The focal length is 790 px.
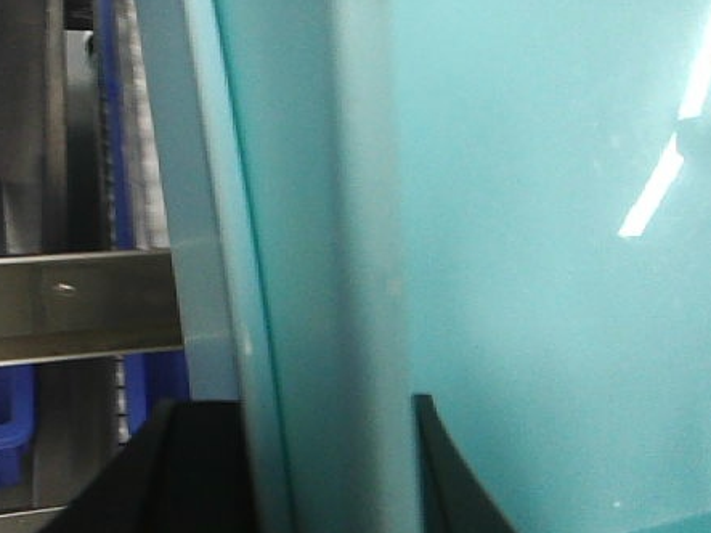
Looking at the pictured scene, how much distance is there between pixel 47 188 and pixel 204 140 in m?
0.32

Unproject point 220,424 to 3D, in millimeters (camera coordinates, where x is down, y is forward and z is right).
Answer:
(20, 100, -17)

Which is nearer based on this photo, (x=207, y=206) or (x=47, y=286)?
(x=207, y=206)

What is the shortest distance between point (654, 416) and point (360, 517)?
0.14 metres

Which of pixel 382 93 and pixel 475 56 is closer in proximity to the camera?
pixel 382 93

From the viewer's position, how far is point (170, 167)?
0.519 ft

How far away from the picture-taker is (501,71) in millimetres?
173

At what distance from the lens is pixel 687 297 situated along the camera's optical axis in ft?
0.68

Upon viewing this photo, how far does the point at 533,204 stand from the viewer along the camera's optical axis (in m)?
0.18

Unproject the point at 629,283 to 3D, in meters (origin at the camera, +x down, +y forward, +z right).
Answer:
(0.004, 0.195, 0.064)

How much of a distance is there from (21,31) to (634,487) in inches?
15.74

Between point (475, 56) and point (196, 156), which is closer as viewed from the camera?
point (196, 156)

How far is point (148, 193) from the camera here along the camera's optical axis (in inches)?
17.60

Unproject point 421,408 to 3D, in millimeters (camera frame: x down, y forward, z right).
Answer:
(18, 104, 8)

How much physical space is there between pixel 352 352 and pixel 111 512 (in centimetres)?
2.9

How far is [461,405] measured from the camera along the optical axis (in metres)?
0.17

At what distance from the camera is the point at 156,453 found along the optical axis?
0.09 metres

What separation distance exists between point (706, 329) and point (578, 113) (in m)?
0.07

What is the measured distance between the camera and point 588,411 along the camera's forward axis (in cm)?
19.0

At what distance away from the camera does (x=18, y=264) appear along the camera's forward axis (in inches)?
13.93

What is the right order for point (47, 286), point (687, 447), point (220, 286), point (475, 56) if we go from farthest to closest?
point (47, 286) > point (687, 447) > point (475, 56) > point (220, 286)

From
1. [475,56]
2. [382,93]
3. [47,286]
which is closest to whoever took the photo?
[382,93]

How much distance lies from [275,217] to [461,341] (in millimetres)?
88
